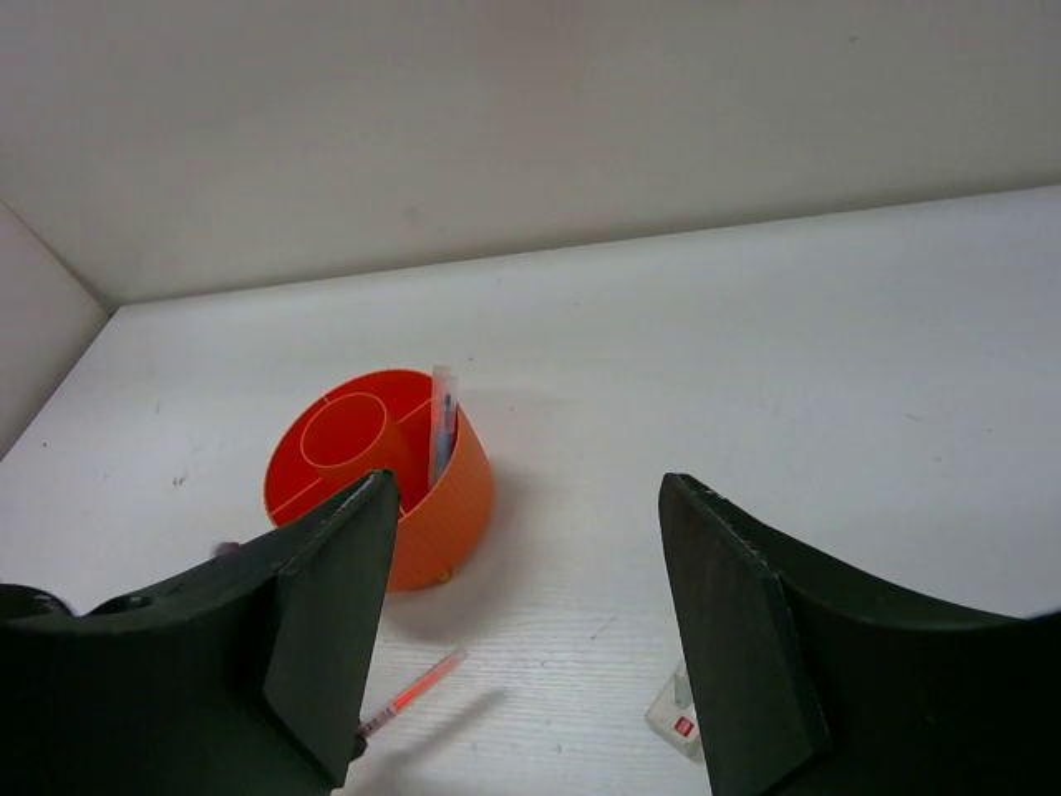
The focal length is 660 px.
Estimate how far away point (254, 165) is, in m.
0.677
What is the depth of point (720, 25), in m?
0.503
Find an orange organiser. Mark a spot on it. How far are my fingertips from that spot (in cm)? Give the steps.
Where the fingertips would meet: at (525, 487), depth ≈ 14.9 cm
Orange organiser: at (370, 423), depth ≈ 45.7 cm
Ahead = object depth − fingertip depth = 45.7 − 14.9 = 30.8 cm
Right of the fingertips ≈ -10.8 cm
Down from the fingertips ≈ -0.1 cm
Distance = √(ahead² + right² + down²) = √(30.8² + (-10.8)² + (-0.1)²) = 32.6 cm
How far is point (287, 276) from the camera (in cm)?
80.2
